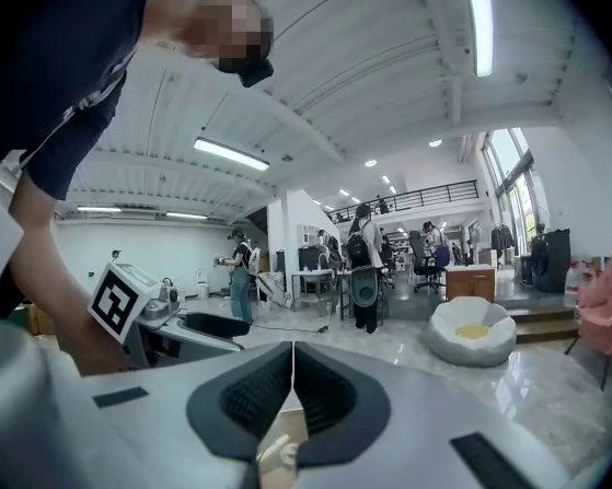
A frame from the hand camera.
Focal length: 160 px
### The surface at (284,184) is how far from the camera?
3.82 meters

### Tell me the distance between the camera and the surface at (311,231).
5.19 meters

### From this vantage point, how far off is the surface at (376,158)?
2.59 meters

